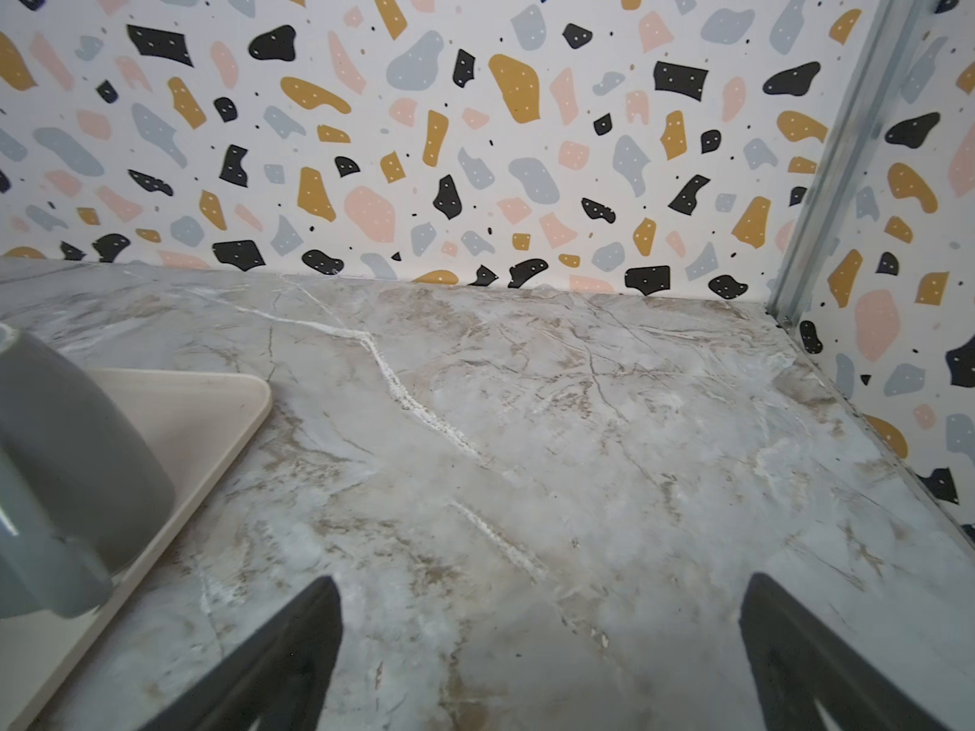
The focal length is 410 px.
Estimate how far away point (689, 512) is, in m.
0.245
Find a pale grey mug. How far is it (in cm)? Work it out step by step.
Position in the image: (70, 488)
Edge pixels: (70, 362), (70, 616)
Size in pixels = 616 - 362 = 254 px
Physical size ≈ 10.2 cm
Distance from the camera = focal length × physical size / size in pixels = 410 × 10.2 / 254 = 16.5 cm
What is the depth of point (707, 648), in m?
0.188
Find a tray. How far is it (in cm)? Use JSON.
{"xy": [195, 415], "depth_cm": 28.1}
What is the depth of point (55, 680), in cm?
16.0
